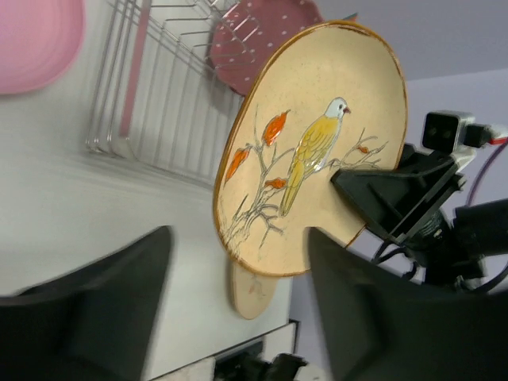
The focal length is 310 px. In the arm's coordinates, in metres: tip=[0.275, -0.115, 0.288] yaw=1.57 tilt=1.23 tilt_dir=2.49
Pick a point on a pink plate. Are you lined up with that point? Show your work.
Pink plate: at (41, 31)
Going straight down, the gripper lands: left of the image
Error right in the image ≈ 0.039 m
Error up in the image ≈ 0.176 m
Image right, in the arm's axes = (cos(yaw), sin(yaw)) = (cos(1.57), sin(1.57)) = (0.001, 1.000)
Image up, in the arm's axes = (-sin(yaw), cos(yaw)) = (-1.000, 0.001)
Move = error right × image right + error up × image up = 0.039 × (0.001, 1.000) + 0.176 × (-1.000, 0.001) = (-0.176, 0.039) m
New position = tip + move = (0.275, -0.115) + (-0.176, 0.039) = (0.099, -0.076) m
Distance to move = √((-0.176)² + 0.039²) = 0.180 m
Lined up (within 0.02 m)? 0.180 ≥ 0.02, so no
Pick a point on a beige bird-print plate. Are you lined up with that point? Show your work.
Beige bird-print plate: at (323, 110)
Going straight down, the gripper lands: left of the image
Error right in the image ≈ 0.104 m
Error up in the image ≈ 0.077 m
Image right, in the arm's axes = (cos(yaw), sin(yaw)) = (cos(1.57), sin(1.57)) = (0.001, 1.000)
Image up, in the arm's axes = (-sin(yaw), cos(yaw)) = (-1.000, 0.001)
Move = error right × image right + error up × image up = 0.104 × (0.001, 1.000) + 0.077 × (-1.000, 0.001) = (-0.077, 0.104) m
New position = tip + move = (0.275, -0.115) + (-0.077, 0.104) = (0.198, -0.011) m
Distance to move = √((-0.077)² + 0.104²) = 0.129 m
Lined up (within 0.02 m)? 0.129 ≥ 0.02, so no
